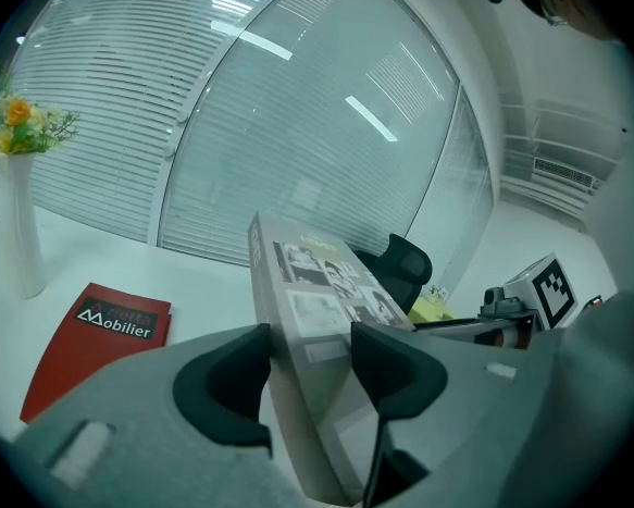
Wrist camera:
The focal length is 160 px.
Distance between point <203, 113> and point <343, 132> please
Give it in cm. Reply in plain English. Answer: Taking depth into account, point <203, 113> and point <343, 132> are 44.1 cm apart.
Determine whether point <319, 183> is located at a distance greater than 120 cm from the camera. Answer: No
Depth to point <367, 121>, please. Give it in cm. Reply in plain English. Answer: From where the picture was taken, point <367, 121> is about 49.7 cm away.
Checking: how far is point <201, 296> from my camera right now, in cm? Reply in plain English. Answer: From where the picture was taken, point <201, 296> is about 33.2 cm away.
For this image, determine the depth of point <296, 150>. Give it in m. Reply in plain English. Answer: The camera sees point <296, 150> at a depth of 0.457 m.
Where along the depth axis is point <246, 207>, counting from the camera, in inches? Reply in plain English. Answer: The camera is separated from point <246, 207> by 18.6 in.
